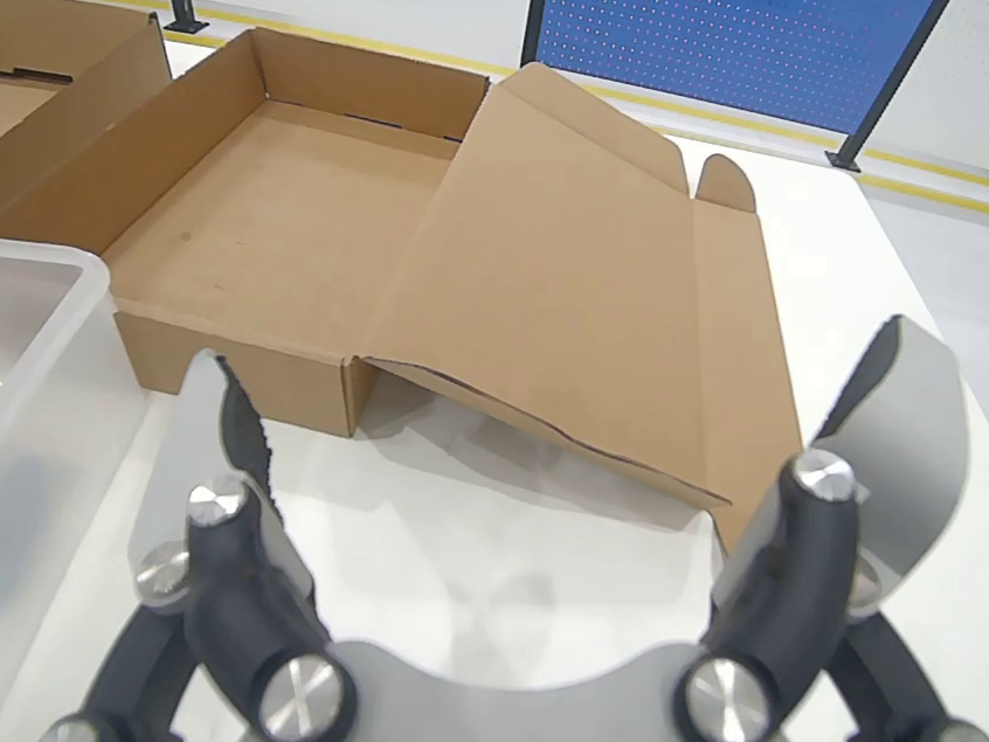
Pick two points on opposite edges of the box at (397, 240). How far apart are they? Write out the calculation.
True size: about 48.3 cm
Opposite edges: (78, 153), (782, 346)
Size in the image = sqrt((782 - 78)^2 + (346 - 153)^2) = 730 px
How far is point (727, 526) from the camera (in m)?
0.301
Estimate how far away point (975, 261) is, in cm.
204.1
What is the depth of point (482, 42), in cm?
235.6
